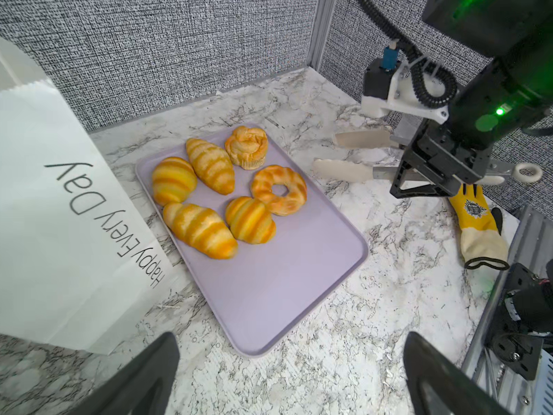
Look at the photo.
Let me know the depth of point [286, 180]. ~0.445 m.
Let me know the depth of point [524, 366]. ~0.320 m.
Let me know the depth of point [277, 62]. ~0.720 m.
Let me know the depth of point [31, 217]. ~0.147 m.
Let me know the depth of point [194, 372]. ~0.283 m.
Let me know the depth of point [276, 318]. ~0.325 m.
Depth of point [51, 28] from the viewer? ~0.391 m.
